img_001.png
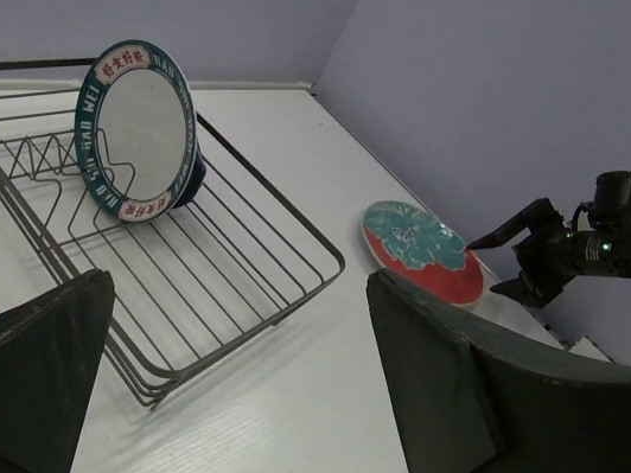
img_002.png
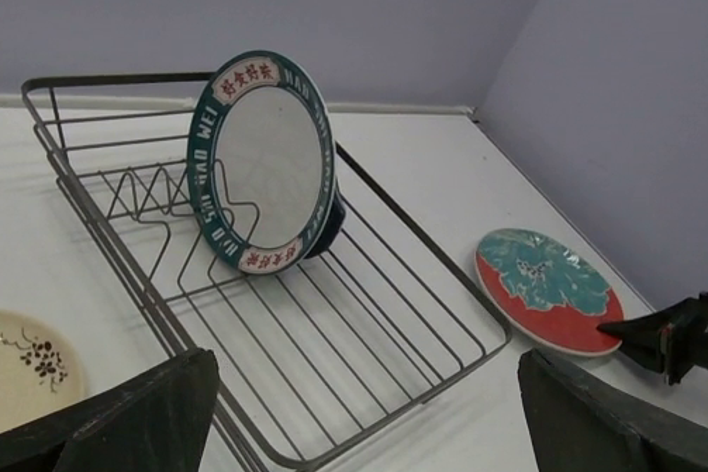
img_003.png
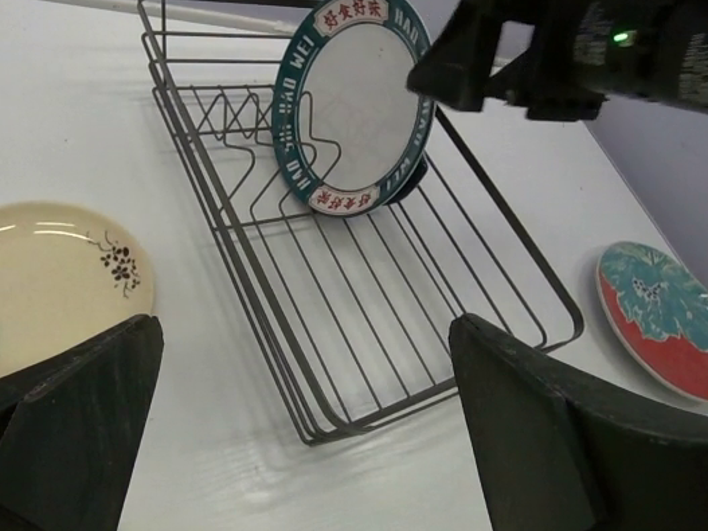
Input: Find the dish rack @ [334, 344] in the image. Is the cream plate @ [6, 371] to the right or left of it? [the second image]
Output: Left
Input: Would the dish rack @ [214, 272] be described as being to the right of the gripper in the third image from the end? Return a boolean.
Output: False
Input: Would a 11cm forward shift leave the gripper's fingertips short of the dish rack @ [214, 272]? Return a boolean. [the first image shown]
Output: True
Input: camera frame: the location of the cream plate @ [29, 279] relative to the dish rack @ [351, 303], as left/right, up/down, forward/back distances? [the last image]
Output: Left by 24.0cm, then up by 2.4cm, then back by 10.2cm
